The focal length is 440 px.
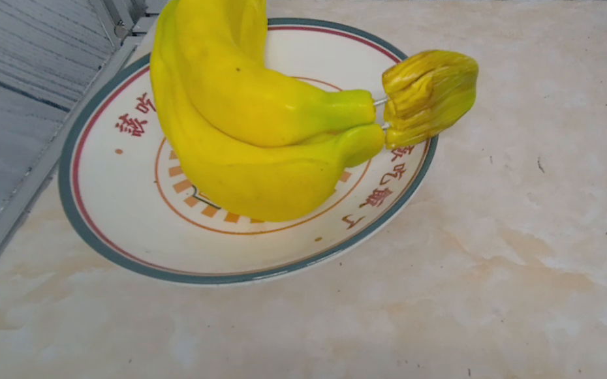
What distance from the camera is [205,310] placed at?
0.202 metres

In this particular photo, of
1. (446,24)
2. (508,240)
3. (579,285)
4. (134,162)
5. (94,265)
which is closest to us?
(579,285)

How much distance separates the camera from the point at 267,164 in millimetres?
196

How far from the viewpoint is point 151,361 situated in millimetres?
191

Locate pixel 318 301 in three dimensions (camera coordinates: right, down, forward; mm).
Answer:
(8, 48, 196)

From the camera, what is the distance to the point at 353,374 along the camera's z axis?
17.2cm

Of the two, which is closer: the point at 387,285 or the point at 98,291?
the point at 387,285

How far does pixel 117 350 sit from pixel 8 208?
19.1 cm

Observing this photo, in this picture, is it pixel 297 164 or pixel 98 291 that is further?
pixel 98 291

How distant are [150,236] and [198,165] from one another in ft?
0.135

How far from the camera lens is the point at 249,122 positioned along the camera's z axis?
0.197 metres

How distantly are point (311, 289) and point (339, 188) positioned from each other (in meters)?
0.052

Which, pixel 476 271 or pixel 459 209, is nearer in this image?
pixel 476 271

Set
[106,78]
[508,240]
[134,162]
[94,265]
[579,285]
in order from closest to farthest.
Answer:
[579,285] < [508,240] < [94,265] < [134,162] < [106,78]

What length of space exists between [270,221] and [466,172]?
0.358 ft

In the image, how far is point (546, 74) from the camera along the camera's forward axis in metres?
0.279

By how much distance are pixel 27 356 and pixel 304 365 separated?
0.388 ft

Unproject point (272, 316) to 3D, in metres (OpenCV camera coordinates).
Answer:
(-0.012, 0.054, 0.195)

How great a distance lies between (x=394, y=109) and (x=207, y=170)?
87 mm

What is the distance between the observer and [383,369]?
0.171 m

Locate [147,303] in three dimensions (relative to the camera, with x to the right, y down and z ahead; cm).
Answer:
(-6.9, 5.0, 21.0)

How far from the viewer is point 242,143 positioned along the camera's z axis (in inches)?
7.94

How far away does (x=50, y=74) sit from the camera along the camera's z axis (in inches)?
15.03
